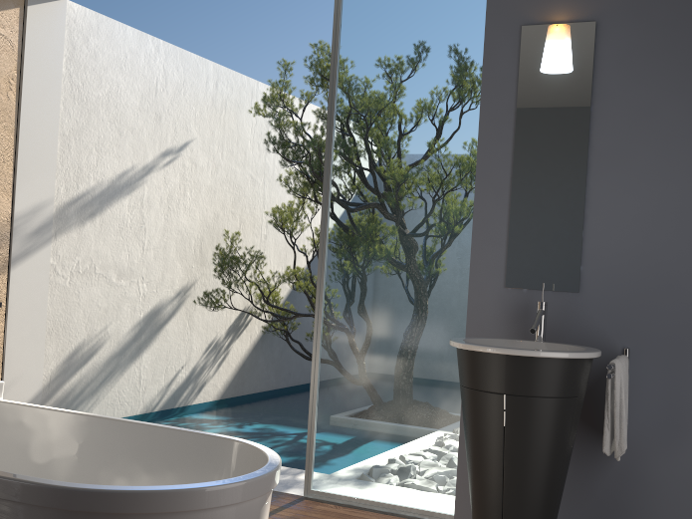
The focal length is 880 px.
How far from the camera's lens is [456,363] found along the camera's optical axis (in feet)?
14.6

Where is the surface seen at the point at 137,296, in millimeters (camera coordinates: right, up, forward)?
(-1641, -292, 6992)

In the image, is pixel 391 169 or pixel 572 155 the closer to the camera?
pixel 572 155

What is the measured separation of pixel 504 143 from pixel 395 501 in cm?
192

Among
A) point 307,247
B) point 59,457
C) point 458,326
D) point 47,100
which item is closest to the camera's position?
point 59,457

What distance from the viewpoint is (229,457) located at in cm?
303

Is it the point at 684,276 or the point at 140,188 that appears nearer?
the point at 684,276

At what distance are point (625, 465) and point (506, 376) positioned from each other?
35.5 inches

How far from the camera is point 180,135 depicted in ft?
24.2

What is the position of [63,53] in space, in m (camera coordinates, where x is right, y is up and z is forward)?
(-1.95, 1.42, 6.15)

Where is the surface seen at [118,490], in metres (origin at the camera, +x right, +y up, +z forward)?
(-0.59, -0.60, 2.29)

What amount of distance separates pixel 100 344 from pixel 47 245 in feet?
3.02

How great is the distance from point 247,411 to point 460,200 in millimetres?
3975

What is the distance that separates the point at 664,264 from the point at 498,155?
37.1 inches

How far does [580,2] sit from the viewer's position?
4.15 metres

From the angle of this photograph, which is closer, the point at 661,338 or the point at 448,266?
the point at 661,338

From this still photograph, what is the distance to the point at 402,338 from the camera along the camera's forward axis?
4.60 meters

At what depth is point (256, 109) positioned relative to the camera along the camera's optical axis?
26.2 feet

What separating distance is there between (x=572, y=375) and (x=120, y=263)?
166 inches

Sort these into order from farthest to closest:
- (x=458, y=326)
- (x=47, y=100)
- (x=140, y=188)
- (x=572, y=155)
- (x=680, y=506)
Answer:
1. (x=140, y=188)
2. (x=47, y=100)
3. (x=458, y=326)
4. (x=572, y=155)
5. (x=680, y=506)

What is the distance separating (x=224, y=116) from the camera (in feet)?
26.1

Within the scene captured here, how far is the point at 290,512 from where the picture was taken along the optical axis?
14.7ft

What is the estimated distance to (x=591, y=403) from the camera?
4047mm
